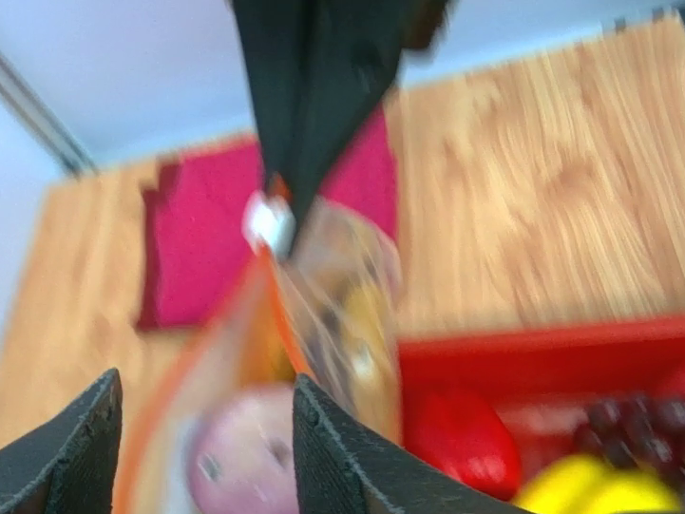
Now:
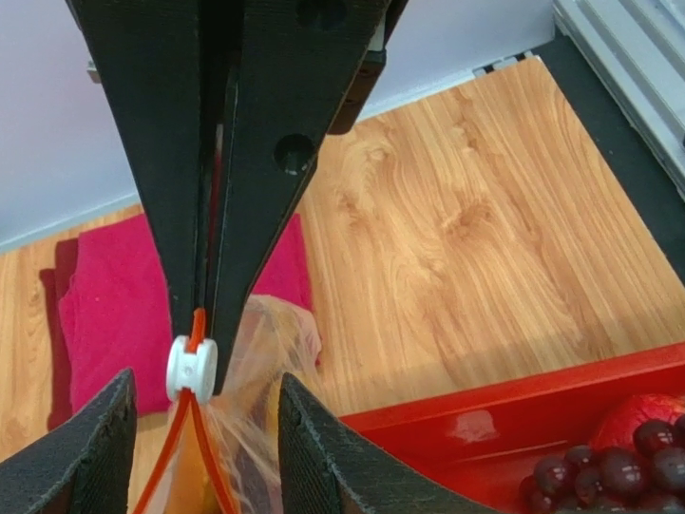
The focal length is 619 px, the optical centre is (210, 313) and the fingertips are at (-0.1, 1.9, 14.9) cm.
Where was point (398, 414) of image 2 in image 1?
[465, 346]
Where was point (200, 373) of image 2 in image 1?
[277, 235]
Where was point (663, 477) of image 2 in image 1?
out of view
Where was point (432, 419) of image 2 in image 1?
[498, 353]
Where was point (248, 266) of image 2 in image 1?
[324, 157]
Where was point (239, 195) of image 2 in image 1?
[322, 92]
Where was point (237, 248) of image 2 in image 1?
[317, 142]
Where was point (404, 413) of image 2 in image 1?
[471, 346]
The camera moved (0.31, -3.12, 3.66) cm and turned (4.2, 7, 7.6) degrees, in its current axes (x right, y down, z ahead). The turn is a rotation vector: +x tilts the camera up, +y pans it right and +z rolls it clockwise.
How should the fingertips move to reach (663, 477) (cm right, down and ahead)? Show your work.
Same point in image 1: out of view, so can't triangulate
Depth by eye ≈ 28.2 cm
Right of the camera ≈ 21.0 cm
Down from the camera ≈ 7.6 cm
From the fingertips = (right, down, depth) − fingertips = (21.0, 7.6, 28.2) − (-0.1, 1.9, 14.9) = (21.1, 5.7, 13.3) cm
Between the fingers? no
